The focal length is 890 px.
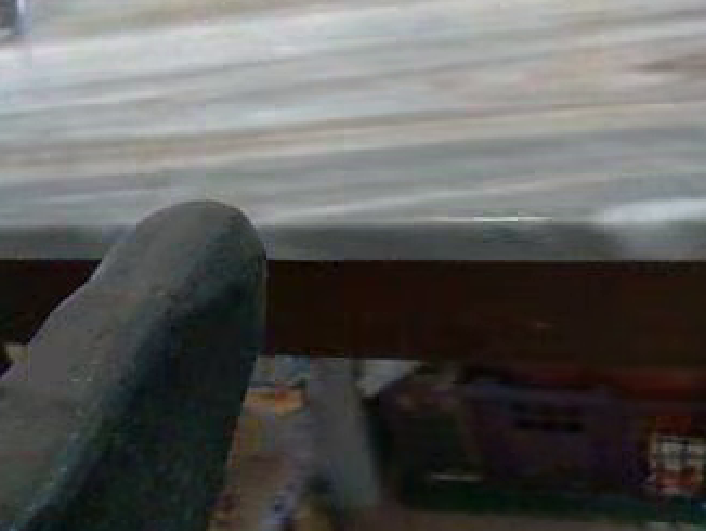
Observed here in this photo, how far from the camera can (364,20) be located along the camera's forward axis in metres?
0.450

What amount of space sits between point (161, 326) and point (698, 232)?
20.7cm

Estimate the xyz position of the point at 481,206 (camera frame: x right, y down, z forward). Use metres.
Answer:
(0.041, -0.018, 0.275)

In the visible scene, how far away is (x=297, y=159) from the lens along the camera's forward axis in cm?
32.9

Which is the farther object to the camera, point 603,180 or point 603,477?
point 603,477

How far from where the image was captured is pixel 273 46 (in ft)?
1.453

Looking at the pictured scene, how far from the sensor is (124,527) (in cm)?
7.1

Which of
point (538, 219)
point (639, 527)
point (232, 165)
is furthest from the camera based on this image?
point (639, 527)

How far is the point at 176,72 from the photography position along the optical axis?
0.438 metres

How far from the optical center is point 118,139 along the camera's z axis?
380mm

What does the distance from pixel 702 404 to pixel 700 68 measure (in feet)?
2.156

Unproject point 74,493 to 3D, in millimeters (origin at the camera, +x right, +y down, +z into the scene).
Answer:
(-18, 15, 63)

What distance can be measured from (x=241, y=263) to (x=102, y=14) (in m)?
0.502

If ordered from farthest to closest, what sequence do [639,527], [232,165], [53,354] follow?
[639,527] > [232,165] > [53,354]

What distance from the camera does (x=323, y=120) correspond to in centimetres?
35.2

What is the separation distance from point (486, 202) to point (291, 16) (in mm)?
248

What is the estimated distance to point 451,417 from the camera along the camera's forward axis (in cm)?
100.6

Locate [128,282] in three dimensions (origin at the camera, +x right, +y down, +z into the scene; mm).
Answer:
(-19, 1, 81)

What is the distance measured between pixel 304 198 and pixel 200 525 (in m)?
0.219

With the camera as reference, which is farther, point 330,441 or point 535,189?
point 330,441

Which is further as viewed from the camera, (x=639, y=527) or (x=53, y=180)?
(x=639, y=527)

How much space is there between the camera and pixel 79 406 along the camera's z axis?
0.067 metres

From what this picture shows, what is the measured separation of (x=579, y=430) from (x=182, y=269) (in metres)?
0.937
